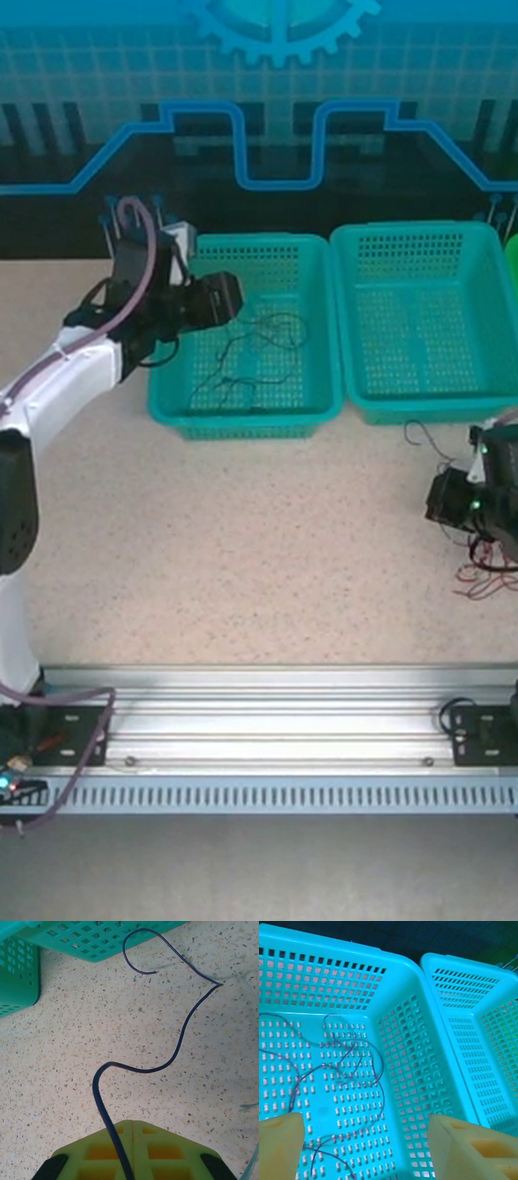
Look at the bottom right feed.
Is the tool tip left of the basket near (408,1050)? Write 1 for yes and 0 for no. 1
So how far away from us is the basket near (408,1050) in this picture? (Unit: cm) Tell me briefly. It's 29.3 centimetres away.
